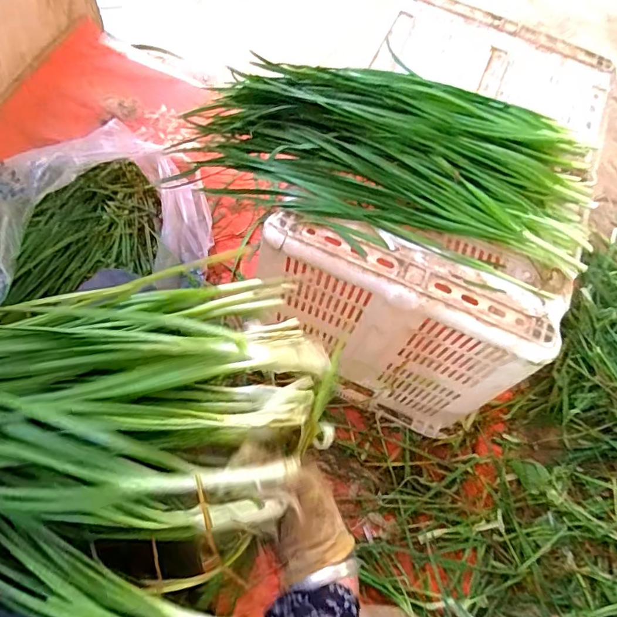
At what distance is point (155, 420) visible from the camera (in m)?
0.321

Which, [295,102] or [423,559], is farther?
[423,559]

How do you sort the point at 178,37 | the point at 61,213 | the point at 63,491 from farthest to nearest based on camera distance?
the point at 178,37 > the point at 61,213 > the point at 63,491

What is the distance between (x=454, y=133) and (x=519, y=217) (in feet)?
0.426

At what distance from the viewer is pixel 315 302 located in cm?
62.7

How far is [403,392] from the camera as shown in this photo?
2.413ft

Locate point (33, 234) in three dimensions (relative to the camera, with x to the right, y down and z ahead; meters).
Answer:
(-0.455, -0.123, 0.756)

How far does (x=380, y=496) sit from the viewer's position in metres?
0.754

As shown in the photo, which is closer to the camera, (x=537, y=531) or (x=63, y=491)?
(x=63, y=491)

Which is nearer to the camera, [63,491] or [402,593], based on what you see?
[63,491]

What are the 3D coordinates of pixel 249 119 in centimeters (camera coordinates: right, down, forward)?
(-7.7, -24.7, 59.8)

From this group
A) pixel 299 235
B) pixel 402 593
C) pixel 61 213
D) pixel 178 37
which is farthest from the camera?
pixel 178 37

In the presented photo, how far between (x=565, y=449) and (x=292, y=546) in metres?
0.659

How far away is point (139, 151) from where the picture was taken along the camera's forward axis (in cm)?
75.8

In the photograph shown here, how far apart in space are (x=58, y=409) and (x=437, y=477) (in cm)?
62.9

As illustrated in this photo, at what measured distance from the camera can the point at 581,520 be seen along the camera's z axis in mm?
734

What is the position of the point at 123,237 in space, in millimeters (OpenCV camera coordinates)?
(-325, -125, 802)

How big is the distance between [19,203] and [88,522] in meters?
0.572

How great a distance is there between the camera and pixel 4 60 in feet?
2.637

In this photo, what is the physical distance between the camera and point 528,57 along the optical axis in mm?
709

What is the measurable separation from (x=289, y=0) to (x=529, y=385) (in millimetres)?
1288

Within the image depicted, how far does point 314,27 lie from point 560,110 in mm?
991

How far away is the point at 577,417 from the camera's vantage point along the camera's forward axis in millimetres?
831
